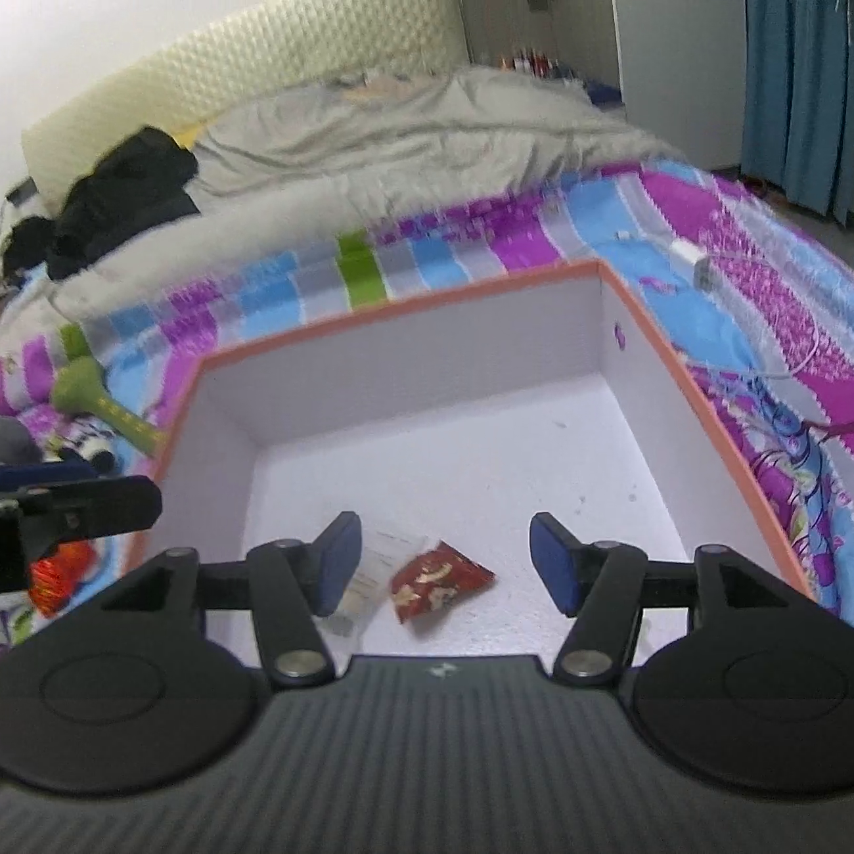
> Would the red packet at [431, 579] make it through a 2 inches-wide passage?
yes
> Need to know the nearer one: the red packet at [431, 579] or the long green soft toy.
The red packet is closer to the camera.
